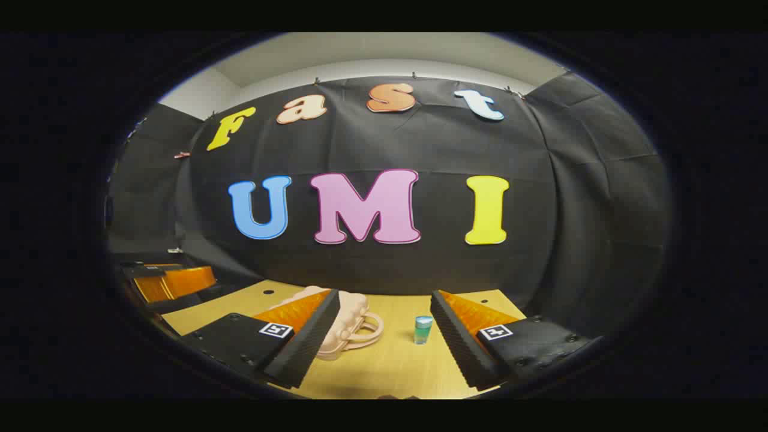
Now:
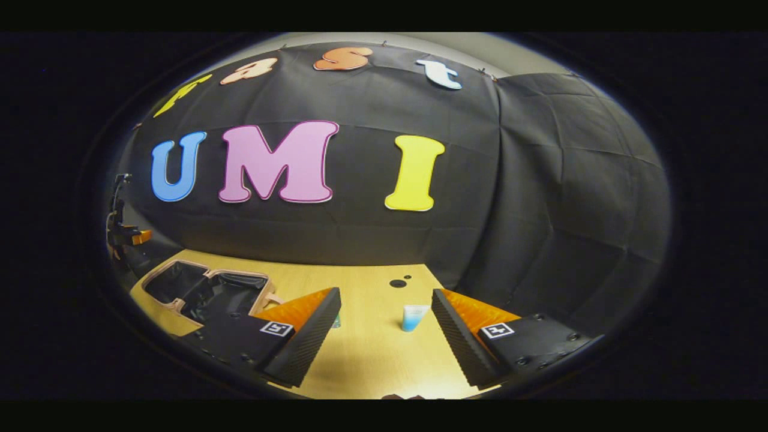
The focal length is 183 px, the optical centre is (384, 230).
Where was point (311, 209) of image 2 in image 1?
[401, 248]
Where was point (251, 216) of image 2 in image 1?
[344, 255]
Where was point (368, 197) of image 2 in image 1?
[450, 235]
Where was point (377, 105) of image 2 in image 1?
[445, 150]
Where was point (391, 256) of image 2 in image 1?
[471, 285]
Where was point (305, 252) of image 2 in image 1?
[396, 285]
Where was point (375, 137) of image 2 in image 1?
[448, 180]
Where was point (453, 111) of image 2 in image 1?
[505, 144]
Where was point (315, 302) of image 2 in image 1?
on the gripper
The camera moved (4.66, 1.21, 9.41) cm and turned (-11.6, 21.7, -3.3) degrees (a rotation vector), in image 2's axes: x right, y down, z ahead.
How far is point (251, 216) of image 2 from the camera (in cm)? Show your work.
Match in image 1: (344, 255)
Lens distortion: too large to triangulate
Depth ≈ 46.6 cm
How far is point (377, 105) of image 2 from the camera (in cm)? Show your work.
Match in image 1: (445, 150)
Lens distortion: too large to triangulate
Depth ≈ 39.7 cm
